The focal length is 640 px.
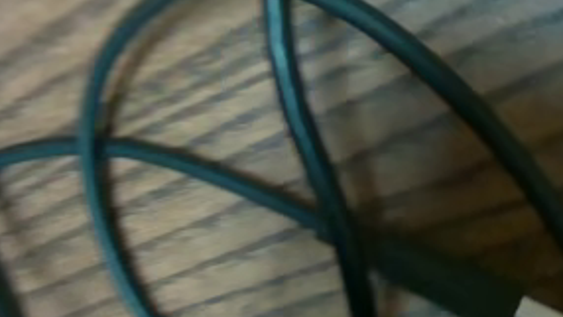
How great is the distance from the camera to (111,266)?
141 millimetres

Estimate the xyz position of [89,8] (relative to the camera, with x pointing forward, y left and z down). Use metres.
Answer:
(0.136, 0.040, -0.031)

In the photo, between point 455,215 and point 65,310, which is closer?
point 455,215

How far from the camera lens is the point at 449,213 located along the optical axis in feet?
0.369

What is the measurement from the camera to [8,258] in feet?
0.503

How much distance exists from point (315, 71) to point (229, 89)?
0.060ft

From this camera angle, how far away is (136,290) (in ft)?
0.460

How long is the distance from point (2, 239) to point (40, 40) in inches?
1.84

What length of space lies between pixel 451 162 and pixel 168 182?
0.190 ft

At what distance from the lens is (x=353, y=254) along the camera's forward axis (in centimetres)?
11.7

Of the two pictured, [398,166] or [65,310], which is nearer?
[398,166]

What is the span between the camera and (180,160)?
0.131 meters

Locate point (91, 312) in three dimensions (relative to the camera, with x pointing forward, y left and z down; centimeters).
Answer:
(14.6, 4.1, 3.3)

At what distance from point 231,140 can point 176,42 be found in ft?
0.075

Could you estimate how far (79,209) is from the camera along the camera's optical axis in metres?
0.144

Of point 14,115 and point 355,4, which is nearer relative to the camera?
point 355,4

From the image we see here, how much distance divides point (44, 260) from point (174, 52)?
0.058 metres

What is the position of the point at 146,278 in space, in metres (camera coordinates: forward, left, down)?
(0.139, 0.028, 0.025)

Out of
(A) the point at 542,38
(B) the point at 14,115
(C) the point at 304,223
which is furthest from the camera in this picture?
(B) the point at 14,115

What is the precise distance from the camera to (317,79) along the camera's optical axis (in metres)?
0.119

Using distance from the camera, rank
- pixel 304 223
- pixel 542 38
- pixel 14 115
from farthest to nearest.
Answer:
pixel 14 115, pixel 304 223, pixel 542 38

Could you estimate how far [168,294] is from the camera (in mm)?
138

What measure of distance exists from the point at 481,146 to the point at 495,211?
0.038ft
